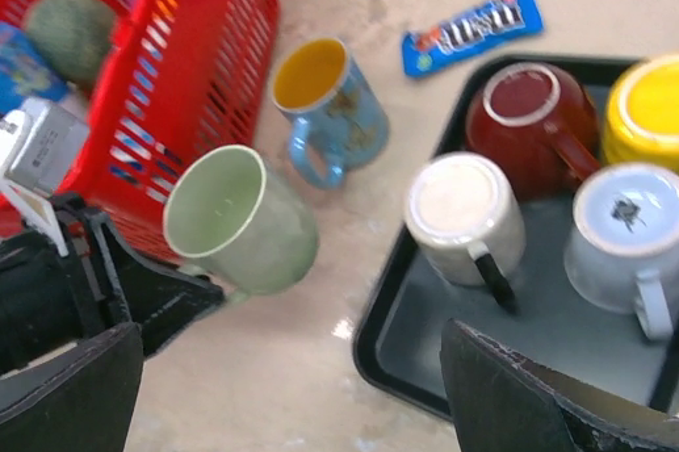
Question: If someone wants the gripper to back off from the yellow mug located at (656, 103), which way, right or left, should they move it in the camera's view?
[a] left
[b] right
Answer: a

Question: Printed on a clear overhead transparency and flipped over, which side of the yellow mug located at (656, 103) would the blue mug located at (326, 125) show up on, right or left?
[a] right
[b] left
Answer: a

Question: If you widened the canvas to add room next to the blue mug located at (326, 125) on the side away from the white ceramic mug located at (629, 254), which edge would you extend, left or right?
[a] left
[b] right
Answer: a

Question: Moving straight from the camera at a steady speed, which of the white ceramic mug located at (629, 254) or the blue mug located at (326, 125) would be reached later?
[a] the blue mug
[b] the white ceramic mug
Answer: a

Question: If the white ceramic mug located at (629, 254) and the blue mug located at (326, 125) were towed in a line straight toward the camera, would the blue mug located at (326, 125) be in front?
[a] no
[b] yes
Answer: a

